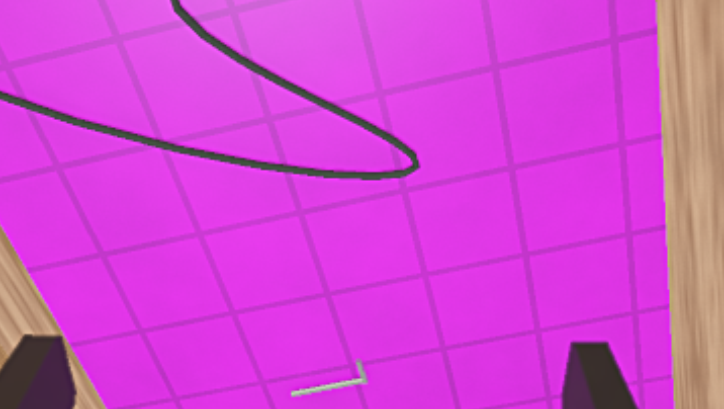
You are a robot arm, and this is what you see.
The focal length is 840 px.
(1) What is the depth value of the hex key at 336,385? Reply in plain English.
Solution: The distance from the camera to the hex key at 336,385 comes out to 42.5cm.
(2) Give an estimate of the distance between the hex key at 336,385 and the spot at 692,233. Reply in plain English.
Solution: A string stretched from the hex key at 336,385 to the spot at 692,233 would measure 18.6cm.
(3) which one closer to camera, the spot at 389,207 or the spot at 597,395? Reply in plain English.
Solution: Between the spot at 389,207 and the spot at 597,395, the one closer to the camera is the spot at 597,395.
